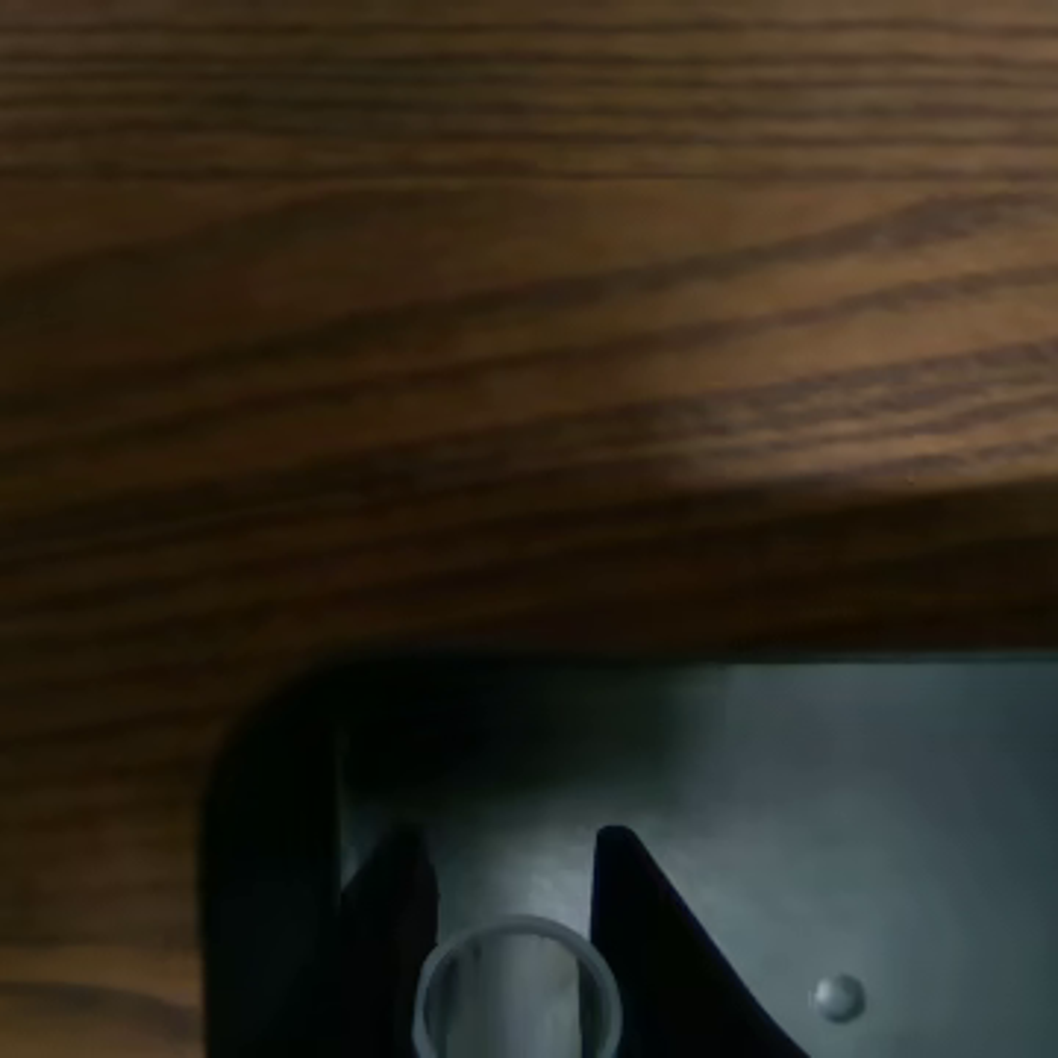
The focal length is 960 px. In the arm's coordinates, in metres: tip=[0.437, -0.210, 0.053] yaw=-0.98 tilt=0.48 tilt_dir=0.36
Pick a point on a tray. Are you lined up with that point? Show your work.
Tray: at (271, 853)
Going straight down, the gripper lands at: (492, 753)
Error right in the picture ≈ -0.036 m
Error up in the picture ≈ -0.017 m
Picture right, in the arm's axes = (cos(yaw), sin(yaw)) = (cos(-0.98), sin(-0.98)) = (0.557, -0.830)
Picture up, in the arm's axes = (-sin(yaw), cos(yaw)) = (0.830, 0.557)
Move = error right * picture right + error up * picture up = -0.036 * (0.557, -0.830) + (-0.017) * (0.830, 0.557) = (-0.034, 0.020) m
New position = tip + move = (0.437, -0.210) + (-0.034, 0.020) = (0.403, -0.190) m
Distance to move = sqrt((-0.034)^2 + 0.020^2) = 0.039 m
Lined up (within 0.02 m)? 0.039 >= 0.02, so no
